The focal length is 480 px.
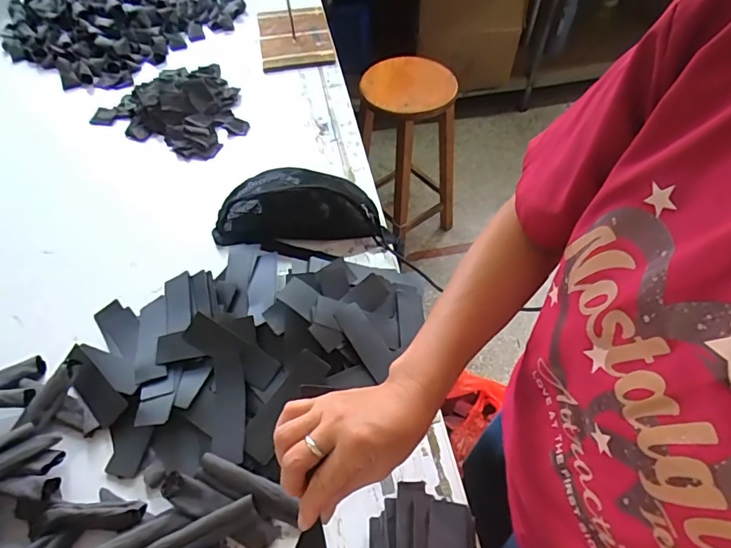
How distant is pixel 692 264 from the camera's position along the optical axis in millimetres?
243

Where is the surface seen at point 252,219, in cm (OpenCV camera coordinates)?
(-20.0, -9.6, 84.7)

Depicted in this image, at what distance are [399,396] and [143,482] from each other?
431 millimetres

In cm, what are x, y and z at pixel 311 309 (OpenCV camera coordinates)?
(-7.7, 5.1, 67.9)

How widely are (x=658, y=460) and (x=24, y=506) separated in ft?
2.280

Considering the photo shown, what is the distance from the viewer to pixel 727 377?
22.5 cm

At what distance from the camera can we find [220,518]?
0.557 meters

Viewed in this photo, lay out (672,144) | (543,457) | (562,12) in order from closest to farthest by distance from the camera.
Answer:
(672,144)
(543,457)
(562,12)

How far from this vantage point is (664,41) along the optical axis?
0.855ft

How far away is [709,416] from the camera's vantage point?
0.764ft

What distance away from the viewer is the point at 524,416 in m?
0.441

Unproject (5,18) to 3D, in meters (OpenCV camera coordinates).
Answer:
(-0.972, -0.690, 1.292)

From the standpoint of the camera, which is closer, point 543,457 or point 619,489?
point 619,489

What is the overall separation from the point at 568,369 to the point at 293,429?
20.9 cm

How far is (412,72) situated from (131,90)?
0.829 metres

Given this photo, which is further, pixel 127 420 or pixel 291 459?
pixel 127 420

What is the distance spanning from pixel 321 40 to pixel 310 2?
53.5 centimetres

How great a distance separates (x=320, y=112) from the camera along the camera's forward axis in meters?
1.093

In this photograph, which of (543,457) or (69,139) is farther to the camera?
(69,139)

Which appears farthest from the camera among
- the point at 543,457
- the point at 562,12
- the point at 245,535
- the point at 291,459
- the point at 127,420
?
the point at 562,12

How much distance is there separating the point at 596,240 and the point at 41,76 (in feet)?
4.419

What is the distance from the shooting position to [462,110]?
84.69 inches

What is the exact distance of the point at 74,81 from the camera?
3.736 ft
